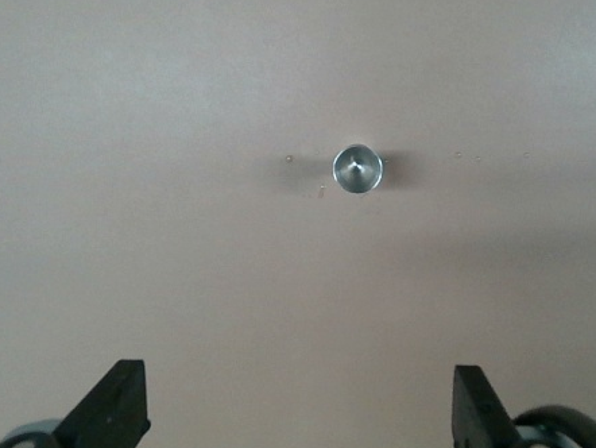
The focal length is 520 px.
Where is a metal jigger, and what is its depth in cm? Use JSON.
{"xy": [358, 168], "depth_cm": 62.2}
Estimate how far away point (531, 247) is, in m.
0.636
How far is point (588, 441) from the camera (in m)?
0.129
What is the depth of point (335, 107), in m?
0.620
